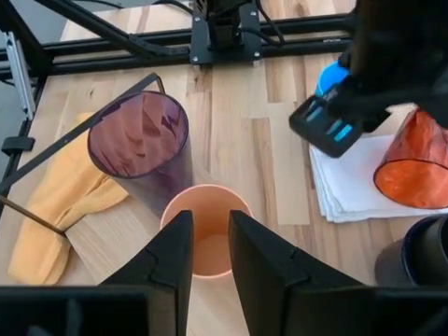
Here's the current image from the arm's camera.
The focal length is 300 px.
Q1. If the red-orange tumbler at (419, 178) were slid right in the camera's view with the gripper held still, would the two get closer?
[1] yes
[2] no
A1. [2] no

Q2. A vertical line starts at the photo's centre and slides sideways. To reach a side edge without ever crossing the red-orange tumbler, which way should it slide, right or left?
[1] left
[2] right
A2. [1] left

